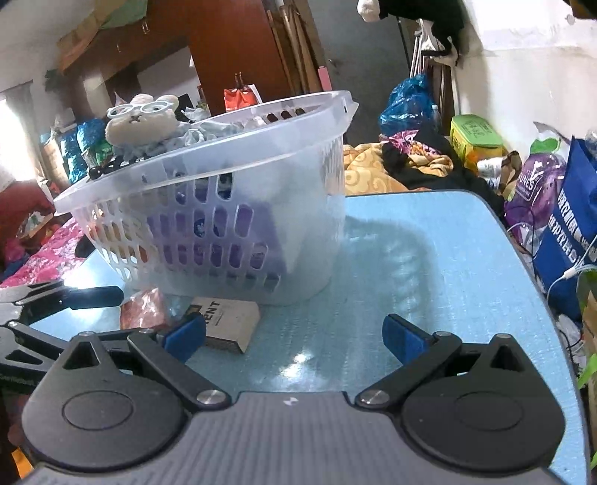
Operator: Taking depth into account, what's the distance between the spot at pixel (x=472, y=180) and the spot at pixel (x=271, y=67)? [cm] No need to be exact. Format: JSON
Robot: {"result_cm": 189}
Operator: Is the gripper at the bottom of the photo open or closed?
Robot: Open
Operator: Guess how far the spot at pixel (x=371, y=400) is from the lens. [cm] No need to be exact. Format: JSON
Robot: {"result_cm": 6}
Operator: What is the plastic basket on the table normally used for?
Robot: It is normally used for holding and carrying laundry or other household items.
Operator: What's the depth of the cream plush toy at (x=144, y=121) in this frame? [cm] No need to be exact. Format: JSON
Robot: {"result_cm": 15}
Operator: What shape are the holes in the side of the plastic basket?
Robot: Elongated, rounded slots
